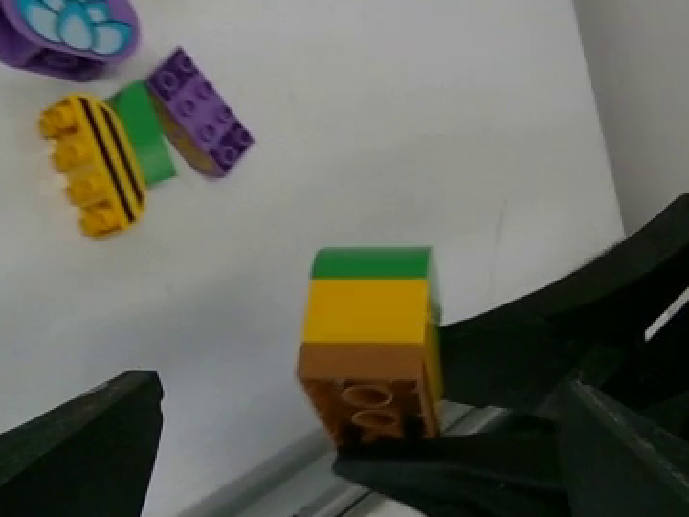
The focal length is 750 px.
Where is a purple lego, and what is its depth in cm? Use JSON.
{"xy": [50, 20], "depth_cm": 31.9}
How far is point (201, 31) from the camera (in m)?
0.415
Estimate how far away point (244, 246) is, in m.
0.425
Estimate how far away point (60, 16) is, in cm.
32.2
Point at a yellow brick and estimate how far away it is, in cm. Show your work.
Position in the image: (349, 311)
Endpoints: (307, 312), (427, 312)
Size in pixels = 427 - 307 = 120 px
Actual size ≈ 3.1 cm
Depth = focal length · actual size / size in pixels = 750 · 3.1 / 120 = 19.4 cm
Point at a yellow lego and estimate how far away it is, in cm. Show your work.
Position in the image: (92, 150)
Endpoints: (67, 96), (124, 228)
Size in pixels = √((124 - 67)² + (228 - 96)²) = 144 px
Actual size ≈ 6.1 cm
Depth = focal length · actual size / size in pixels = 750 · 6.1 / 144 = 31.8 cm
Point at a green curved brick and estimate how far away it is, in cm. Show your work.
Position in the image: (131, 102)
Endpoints: (125, 89), (164, 179)
Size in pixels = √((164 - 125)² + (179 - 89)²) = 98 px
Actual size ≈ 4.4 cm
Depth = focal length · actual size / size in pixels = 750 · 4.4 / 98 = 33.7 cm
